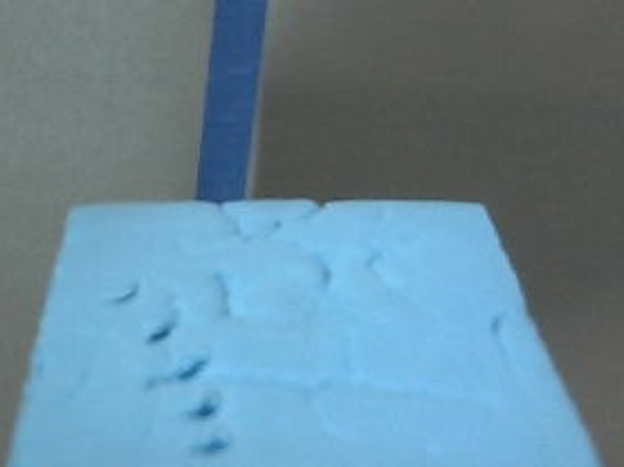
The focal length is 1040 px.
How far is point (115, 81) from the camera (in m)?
0.205
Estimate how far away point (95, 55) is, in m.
0.204
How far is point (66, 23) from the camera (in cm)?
20.2
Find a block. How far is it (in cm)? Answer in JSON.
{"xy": [299, 432], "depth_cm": 10.4}
